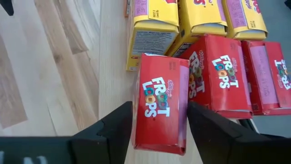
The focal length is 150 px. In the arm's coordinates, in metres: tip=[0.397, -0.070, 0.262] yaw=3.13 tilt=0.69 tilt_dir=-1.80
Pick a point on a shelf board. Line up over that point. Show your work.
Shelf board: at (113, 68)
Spot straight below the gripper: (161, 108)
Gap right in the image ~ -0.045 m
Gap up in the image ~ 0.074 m
Image right, in the arm's axes = (cos(yaw), sin(yaw)) = (cos(3.13), sin(3.13)) = (-1.000, 0.012)
Image up, in the arm's axes = (-sin(yaw), cos(yaw)) = (-0.012, -1.000)
Move = gap right * image right + gap up * image up = -0.045 * (-1.000, 0.012) + 0.074 * (-0.012, -1.000) = (0.044, -0.075) m
New position = tip + move = (0.397, -0.070) + (0.044, -0.075) = (0.441, -0.145) m
Distance to move = sqrt(0.044**2 + (-0.075)**2) = 0.087 m
Lined up already (within 0.02 m)? 0.087 >= 0.02, so no
